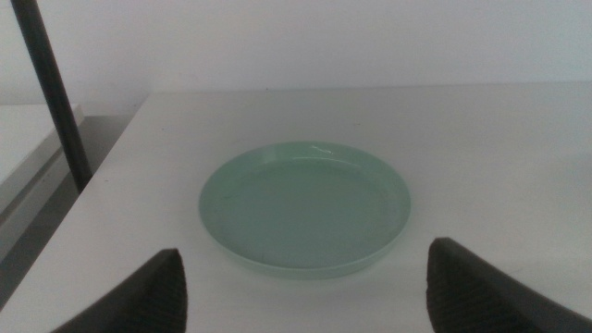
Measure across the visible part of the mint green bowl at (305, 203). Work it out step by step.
Physical size: about 18.3 cm
Edge pixels: (200, 209), (409, 209)
Size in pixels = 409 - 200 = 209 px
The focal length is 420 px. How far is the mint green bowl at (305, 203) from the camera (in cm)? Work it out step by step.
Depth = focal length * physical size / size in pixels = 420 * 18.3 / 209 = 36.8 cm
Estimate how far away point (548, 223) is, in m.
0.358
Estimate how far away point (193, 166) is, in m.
0.454
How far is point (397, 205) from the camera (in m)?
0.377
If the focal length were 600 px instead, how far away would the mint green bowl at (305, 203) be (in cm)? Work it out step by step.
Depth = focal length * physical size / size in pixels = 600 * 18.3 / 209 = 52.5 cm
